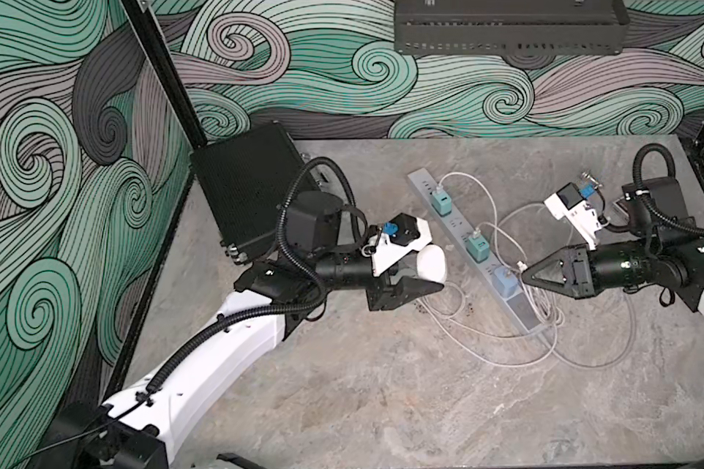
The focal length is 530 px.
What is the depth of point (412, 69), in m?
1.14
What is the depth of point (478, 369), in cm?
89.4
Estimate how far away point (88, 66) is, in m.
0.88
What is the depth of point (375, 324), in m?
0.95
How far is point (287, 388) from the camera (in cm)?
87.2
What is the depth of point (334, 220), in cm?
64.6
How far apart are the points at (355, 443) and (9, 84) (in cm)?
70.4
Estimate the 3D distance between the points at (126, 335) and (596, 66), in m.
1.07
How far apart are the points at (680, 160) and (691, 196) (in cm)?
10.1
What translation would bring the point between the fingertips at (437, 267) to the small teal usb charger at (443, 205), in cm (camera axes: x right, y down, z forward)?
1.5, -7.8, 27.7
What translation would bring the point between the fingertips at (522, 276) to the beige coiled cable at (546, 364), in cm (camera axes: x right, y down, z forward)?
6.8, 17.7, 16.3
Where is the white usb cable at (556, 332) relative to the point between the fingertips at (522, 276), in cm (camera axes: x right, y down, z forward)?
9.3, 13.0, 19.3
